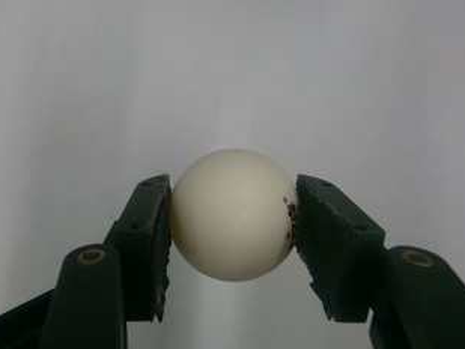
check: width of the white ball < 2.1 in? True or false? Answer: True
